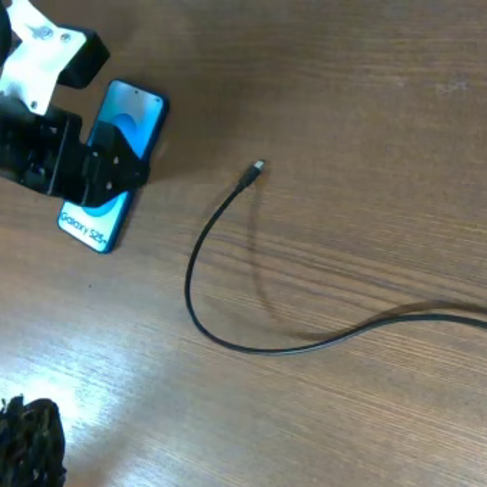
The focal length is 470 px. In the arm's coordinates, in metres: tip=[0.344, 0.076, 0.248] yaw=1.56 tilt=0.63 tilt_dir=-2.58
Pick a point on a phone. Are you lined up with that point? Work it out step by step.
Phone: pixel (135, 108)
Where the gripper would land if lowered straight down: (424, 336)
Error right in the picture ≈ -0.256 m
Error up in the picture ≈ 0.203 m
Picture right, in the arm's axes = (cos(yaw), sin(yaw)) = (cos(1.56), sin(1.56)) = (0.011, 1.000)
Picture up, in the arm's axes = (-sin(yaw), cos(yaw)) = (-1.000, 0.011)
Move = error right * picture right + error up * picture up = -0.256 * (0.011, 1.000) + 0.203 * (-1.000, 0.011) = (-0.206, -0.254) m
Target = tip + move = (0.344, 0.076) + (-0.206, -0.254) = (0.138, -0.178) m
Length of the move = sqrt((-0.206)^2 + (-0.254)^2) = 0.327 m
Lined up (within 0.02 m)? 0.327 >= 0.02, so no
